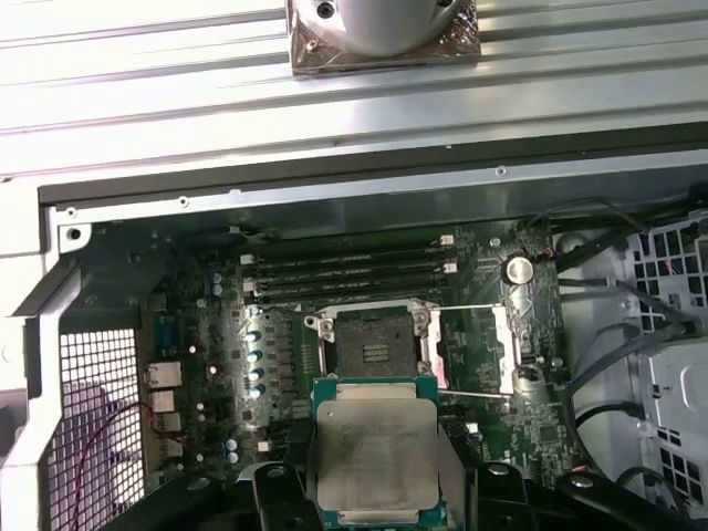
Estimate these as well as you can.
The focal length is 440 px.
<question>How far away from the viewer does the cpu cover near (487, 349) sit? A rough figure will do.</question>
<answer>0.33m.</answer>
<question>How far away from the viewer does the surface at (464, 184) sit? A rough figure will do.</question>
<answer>0.19m.</answer>
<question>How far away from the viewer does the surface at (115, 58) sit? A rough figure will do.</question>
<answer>0.37m.</answer>
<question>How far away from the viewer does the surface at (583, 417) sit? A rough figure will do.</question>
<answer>0.33m.</answer>
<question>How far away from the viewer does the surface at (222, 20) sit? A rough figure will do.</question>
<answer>0.38m.</answer>
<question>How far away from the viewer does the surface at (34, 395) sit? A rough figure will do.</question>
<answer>0.20m.</answer>
